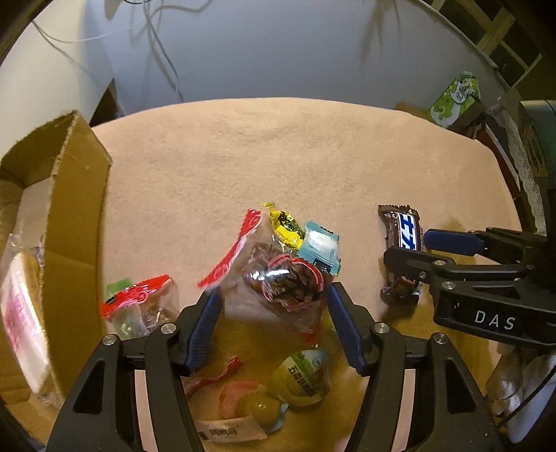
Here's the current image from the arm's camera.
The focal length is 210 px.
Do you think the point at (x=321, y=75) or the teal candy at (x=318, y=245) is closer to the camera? The teal candy at (x=318, y=245).
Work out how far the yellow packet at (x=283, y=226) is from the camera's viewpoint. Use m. Around 0.120 metres.
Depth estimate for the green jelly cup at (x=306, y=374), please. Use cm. Around 10.0 centimetres.
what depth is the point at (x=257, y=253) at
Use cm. Around 11.2 centimetres.
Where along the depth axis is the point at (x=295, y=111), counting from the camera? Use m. Around 0.174 metres.
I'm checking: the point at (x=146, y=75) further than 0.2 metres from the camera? Yes.
